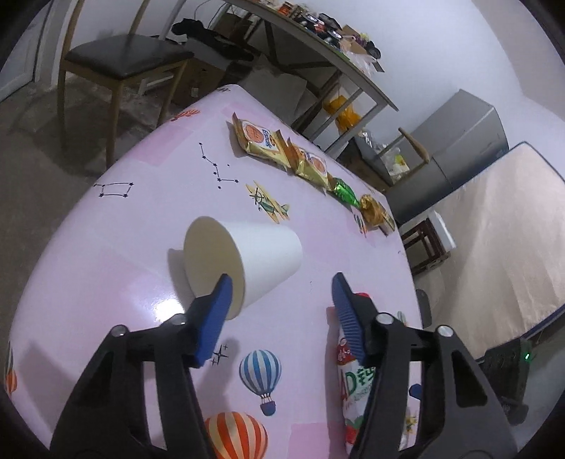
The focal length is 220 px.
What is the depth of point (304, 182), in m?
0.38
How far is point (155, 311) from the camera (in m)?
0.13
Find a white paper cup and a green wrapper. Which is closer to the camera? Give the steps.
White paper cup: pixel (260, 255), depth: about 14.1 cm
Green wrapper: pixel (340, 188), depth: about 41.1 cm
Compare the depths: 14.1 < 41.1
Answer: white paper cup
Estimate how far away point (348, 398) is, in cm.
16.6
